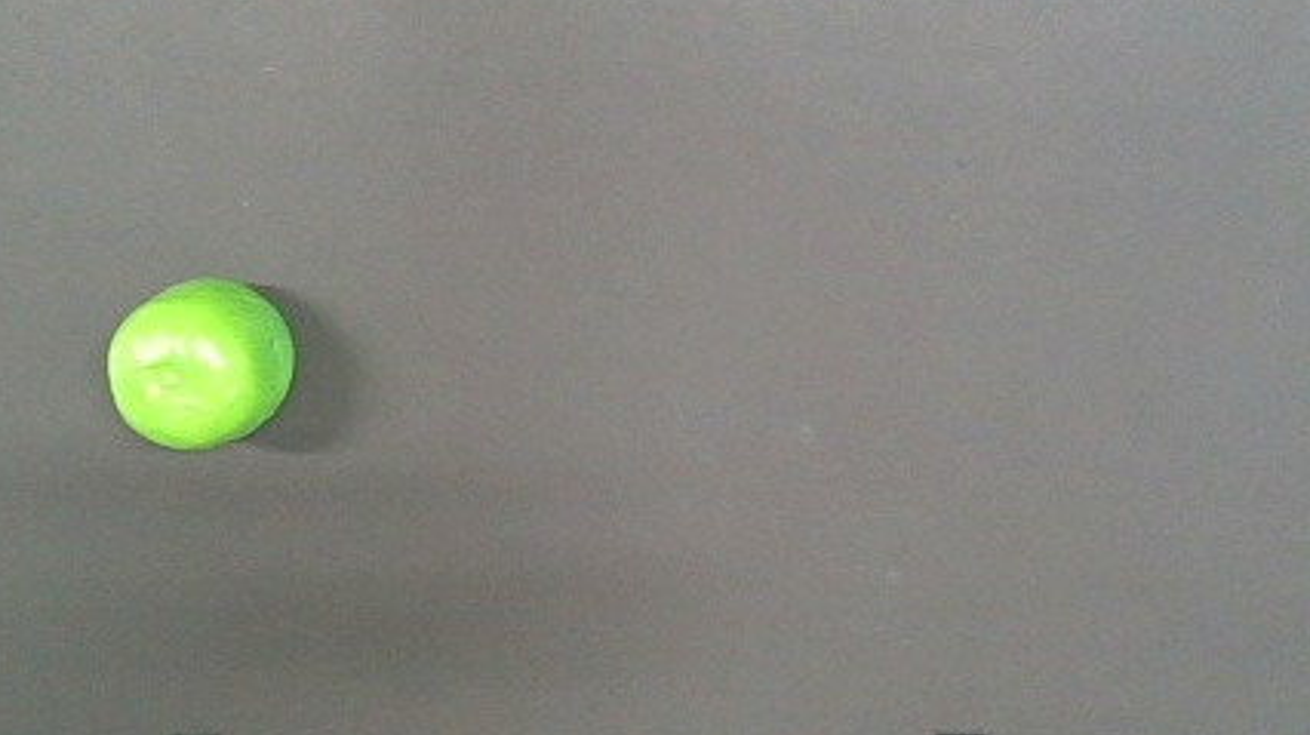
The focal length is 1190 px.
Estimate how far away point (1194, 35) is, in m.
0.54
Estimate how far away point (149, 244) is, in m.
0.57
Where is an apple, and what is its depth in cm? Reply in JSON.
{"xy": [201, 364], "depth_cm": 51.5}
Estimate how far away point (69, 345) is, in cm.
58.1
